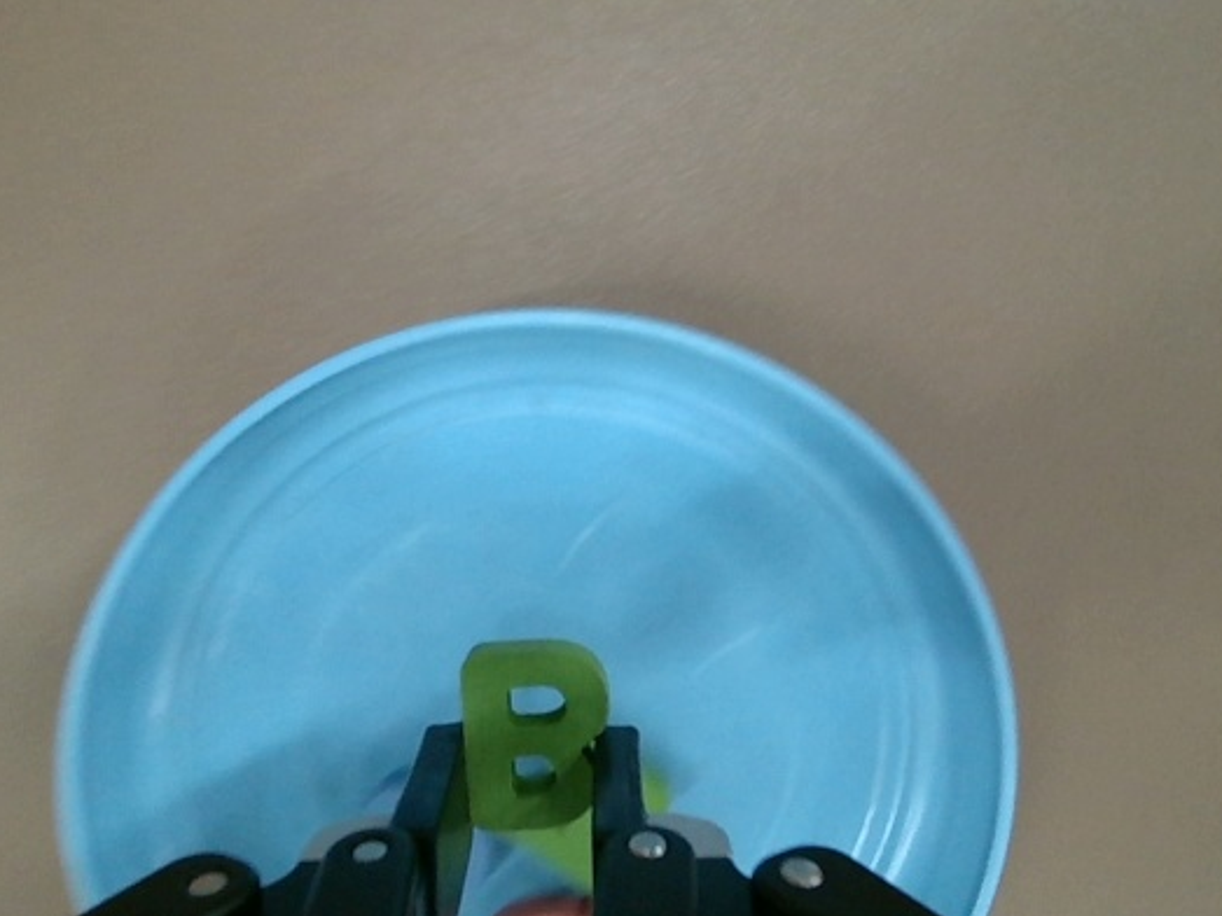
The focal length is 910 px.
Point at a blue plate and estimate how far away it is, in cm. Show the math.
Position in the image: (613, 482)
Opposite edges: (96, 600), (995, 628)
Size in pixels = √((995 − 96)² + (628 − 600)²) = 899 px
Physical size ≈ 18.0 cm
Distance = focal length × physical size / size in pixels = 910 × 18.0 / 899 = 18.2 cm
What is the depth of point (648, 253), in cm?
20.0
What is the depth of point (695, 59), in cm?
19.5
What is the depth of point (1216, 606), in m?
0.212
